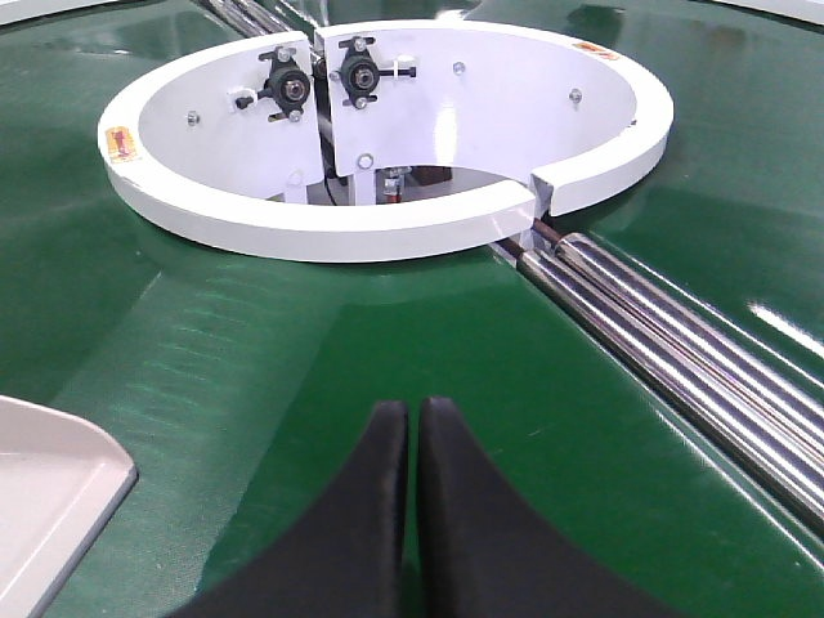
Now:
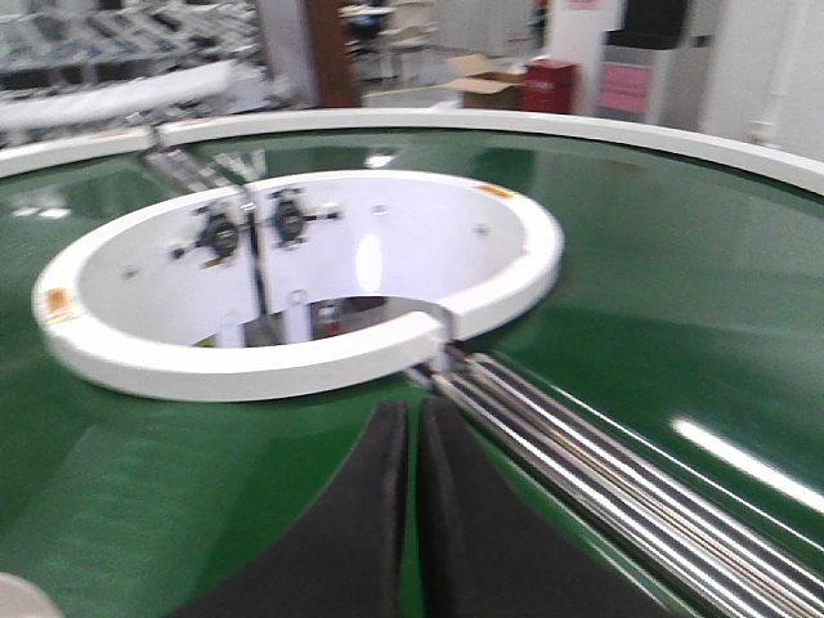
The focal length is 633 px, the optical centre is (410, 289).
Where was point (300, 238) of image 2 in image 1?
[372, 96]
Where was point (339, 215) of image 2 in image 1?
[416, 71]
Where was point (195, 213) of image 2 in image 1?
[259, 58]
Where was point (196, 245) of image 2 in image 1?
[260, 95]
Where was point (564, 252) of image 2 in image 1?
[674, 126]
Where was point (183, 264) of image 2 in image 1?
[247, 115]
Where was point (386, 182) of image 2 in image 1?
[471, 35]
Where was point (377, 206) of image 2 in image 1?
[459, 63]
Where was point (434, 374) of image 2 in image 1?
[521, 251]
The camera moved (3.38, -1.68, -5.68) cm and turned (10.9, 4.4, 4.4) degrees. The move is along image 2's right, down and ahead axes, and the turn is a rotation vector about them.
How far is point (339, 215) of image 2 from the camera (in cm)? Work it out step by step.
In image 1: (416, 71)
Lens distortion: small
With the camera's turn undone = (416, 71) rotated by (-10.9, -4.4, -4.4) degrees = (356, 200)
Parallax in x = 356 - 339 = 17 px
Pixels from centre = 356 - 410 = -54 px
Depth = (focal length * move right - pixels from centre * move ahead) / parallax = (633 * 3.38 - (-54) * (-5.68)) / 17 = (2139.54 - 306.72) / 17 = 1832.82 / 17 = 107.8 cm
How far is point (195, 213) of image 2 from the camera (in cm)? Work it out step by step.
In image 1: (259, 58)
Lens distortion: small
With the camera's turn undone = (259, 58) rotated by (-10.9, -4.4, -4.4) degrees = (203, 197)
Parallax in y = 197 - 213 = -16 px
Pixels from centre = 197 - 289 = -92 px
Depth = (focal length * move down - pixels from centre * move ahead) / parallax = (633 * (-1.68) - (-92) * (-5.68)) / (-16) = (-1063.44 - 522.56) / (-16) = -1586 / (-16) = 99.1 cm
